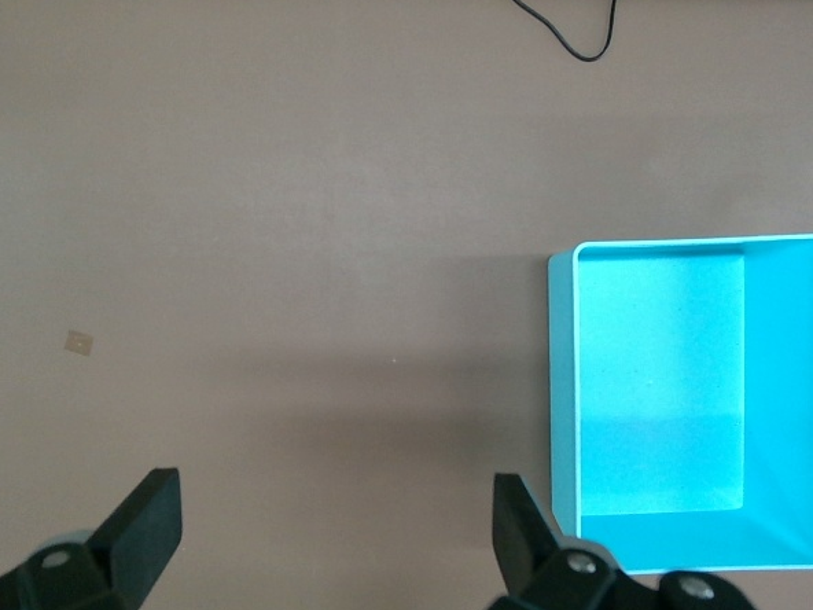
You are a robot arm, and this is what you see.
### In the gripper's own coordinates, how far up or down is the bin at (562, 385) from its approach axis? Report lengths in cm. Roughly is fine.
Down: 8 cm

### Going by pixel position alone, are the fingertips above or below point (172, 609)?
Above

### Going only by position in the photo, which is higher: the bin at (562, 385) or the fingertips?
The bin at (562, 385)

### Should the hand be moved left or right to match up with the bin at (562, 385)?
Right

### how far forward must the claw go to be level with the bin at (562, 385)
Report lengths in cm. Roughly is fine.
37 cm

